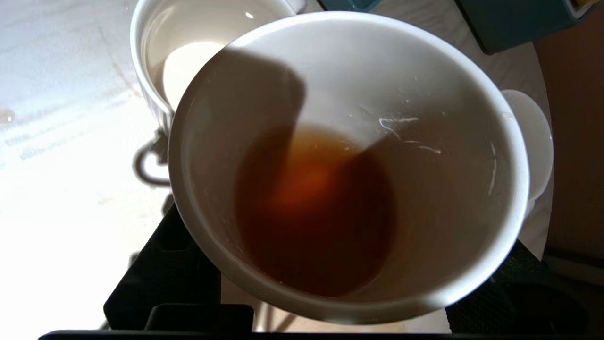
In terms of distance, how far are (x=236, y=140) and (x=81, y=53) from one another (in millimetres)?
203

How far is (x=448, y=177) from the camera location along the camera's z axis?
79mm

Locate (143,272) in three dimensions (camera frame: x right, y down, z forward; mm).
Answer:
(-32, 21, 61)

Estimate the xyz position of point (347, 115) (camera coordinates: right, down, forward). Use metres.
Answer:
(0.014, -0.017, 0.098)

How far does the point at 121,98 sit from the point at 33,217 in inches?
3.83

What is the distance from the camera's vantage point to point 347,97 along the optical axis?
9.3 centimetres

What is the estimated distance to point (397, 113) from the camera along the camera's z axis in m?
0.089

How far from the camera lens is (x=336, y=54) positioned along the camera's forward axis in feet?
0.265

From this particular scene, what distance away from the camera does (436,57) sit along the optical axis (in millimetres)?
70

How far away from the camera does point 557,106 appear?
1.454 ft

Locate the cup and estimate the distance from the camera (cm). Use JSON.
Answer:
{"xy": [348, 160], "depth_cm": 10.6}

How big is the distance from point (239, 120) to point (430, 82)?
51 millimetres

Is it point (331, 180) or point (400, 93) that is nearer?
point (400, 93)

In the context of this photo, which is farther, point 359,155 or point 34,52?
point 34,52

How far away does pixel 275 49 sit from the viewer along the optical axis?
2.96 inches

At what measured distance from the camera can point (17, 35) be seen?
0.202 metres

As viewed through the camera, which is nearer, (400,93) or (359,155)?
(400,93)
